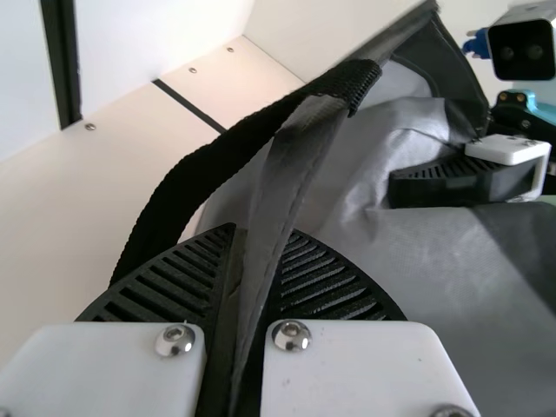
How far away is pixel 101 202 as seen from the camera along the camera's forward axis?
48.5 centimetres

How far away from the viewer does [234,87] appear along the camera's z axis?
729 mm

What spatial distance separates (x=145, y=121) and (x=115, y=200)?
0.169 m

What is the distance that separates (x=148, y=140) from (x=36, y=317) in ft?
1.006

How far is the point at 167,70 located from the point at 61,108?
0.237 meters

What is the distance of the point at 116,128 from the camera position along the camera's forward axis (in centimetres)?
55.9

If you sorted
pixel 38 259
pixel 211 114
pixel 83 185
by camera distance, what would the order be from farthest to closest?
pixel 211 114, pixel 83 185, pixel 38 259

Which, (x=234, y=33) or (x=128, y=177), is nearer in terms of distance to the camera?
(x=128, y=177)

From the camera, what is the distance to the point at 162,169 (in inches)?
21.75

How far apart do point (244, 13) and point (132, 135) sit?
427 mm

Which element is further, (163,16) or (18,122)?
(163,16)

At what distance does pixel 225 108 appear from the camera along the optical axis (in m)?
0.684

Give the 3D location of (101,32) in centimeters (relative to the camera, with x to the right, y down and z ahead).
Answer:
(-24.0, -23.2, 45.6)

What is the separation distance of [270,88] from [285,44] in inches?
4.93

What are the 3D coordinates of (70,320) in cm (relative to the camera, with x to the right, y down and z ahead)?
(-24.7, 13.9, 39.9)

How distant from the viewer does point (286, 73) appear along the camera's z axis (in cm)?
83.4

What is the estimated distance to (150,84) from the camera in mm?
638

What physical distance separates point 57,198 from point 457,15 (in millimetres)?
724

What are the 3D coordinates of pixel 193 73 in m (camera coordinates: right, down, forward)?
(-0.176, -0.270, 0.701)

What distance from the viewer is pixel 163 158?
1.850 feet

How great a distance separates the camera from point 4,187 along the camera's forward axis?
44.4 centimetres

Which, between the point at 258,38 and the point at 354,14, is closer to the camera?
the point at 354,14

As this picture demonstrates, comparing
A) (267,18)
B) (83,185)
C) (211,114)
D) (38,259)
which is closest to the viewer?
(38,259)
